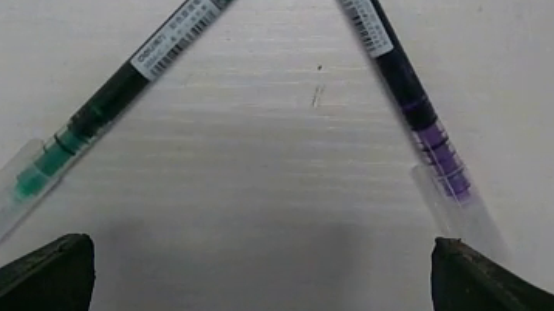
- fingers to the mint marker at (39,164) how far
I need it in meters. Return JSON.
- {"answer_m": 0.084}
